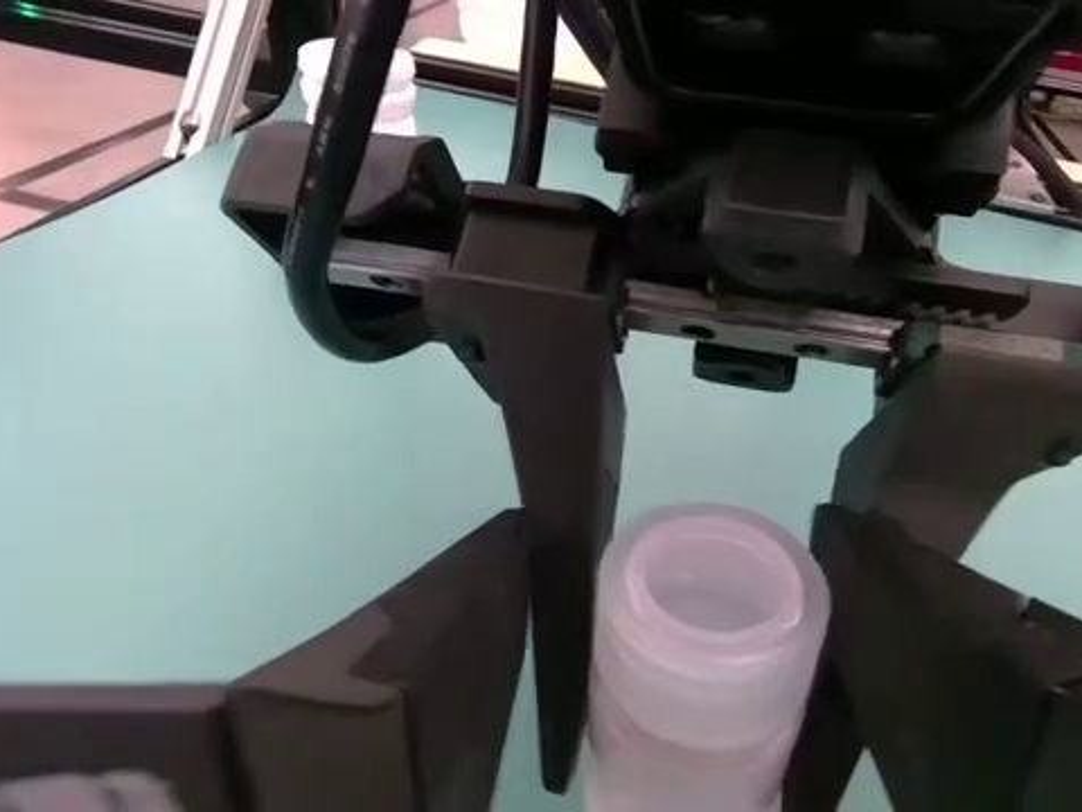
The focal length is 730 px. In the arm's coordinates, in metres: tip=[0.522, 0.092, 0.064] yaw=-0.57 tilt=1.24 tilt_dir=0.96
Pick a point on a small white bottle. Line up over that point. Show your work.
Small white bottle: pixel (699, 632)
Where the gripper would land: (670, 535)
Offset right in the image ~ 0.001 m
Offset up in the image ~ -0.021 m
Image right, in the arm's axes = (cos(yaw), sin(yaw)) = (cos(-0.57), sin(-0.57)) = (0.842, -0.540)
Image up, in the arm's axes = (-sin(yaw), cos(yaw)) = (0.540, 0.842)
Move = offset right * image right + offset up * image up = 0.001 * (0.842, -0.540) + (-0.021) * (0.540, 0.842) = (-0.010, -0.018) m
Goal = tip + move = (0.522, 0.092) + (-0.010, -0.018) = (0.512, 0.074) m
Length of the move = sqrt((-0.010)**2 + (-0.018)**2) = 0.021 m
Lined up before moving (within 0.02 m)? 0.021 >= 0.02, so no
